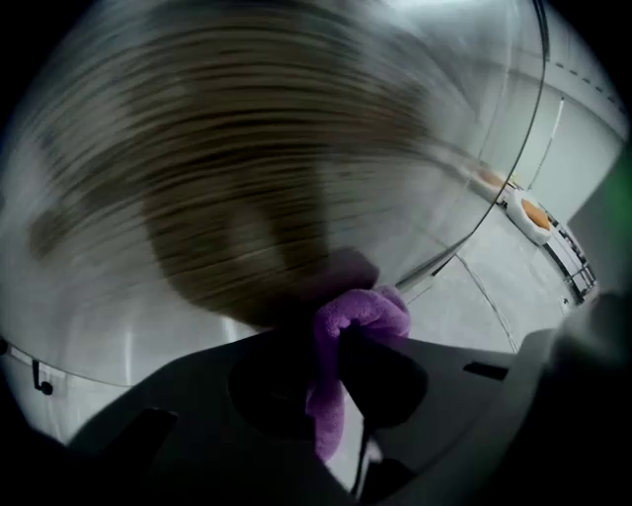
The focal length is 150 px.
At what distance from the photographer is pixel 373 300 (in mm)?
97

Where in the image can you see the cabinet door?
(246, 178)

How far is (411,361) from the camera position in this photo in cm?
4.8

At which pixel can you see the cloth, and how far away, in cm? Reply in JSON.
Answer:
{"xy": [356, 314], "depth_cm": 9.4}

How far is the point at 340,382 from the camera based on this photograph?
86 millimetres

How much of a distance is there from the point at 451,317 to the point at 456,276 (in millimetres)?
192

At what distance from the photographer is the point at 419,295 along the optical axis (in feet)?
1.356

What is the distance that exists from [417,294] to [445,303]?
131 millimetres

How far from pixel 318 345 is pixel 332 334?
0.038 ft

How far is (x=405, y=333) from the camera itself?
0.324ft

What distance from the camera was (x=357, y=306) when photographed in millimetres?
95

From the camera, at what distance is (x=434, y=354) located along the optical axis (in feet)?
0.159

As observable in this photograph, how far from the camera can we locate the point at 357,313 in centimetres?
9.4

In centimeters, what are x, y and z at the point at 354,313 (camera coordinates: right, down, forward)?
(2.4, 4.1, 9.4)

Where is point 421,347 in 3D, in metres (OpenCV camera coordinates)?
(0.049, 0.046, 0.056)
